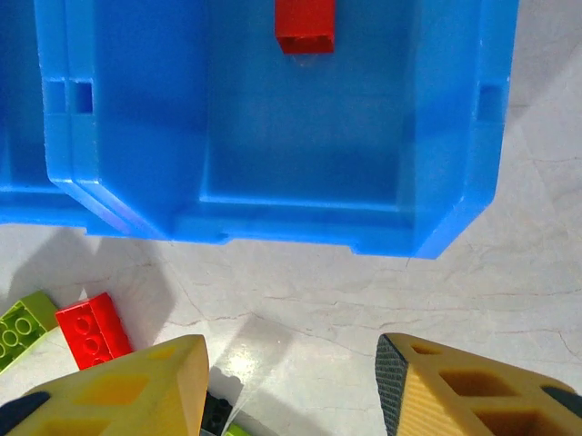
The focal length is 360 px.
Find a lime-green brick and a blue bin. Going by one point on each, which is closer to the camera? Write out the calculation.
Lime-green brick: pixel (29, 318), depth ≈ 26.1 cm
Blue bin: pixel (193, 133), depth ≈ 21.6 cm
Comparison: 21.6 < 26.1
Closer: blue bin
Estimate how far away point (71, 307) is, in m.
0.251
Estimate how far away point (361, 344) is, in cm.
24.9
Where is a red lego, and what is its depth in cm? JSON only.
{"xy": [94, 331], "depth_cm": 25.4}
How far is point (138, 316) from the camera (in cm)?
27.1
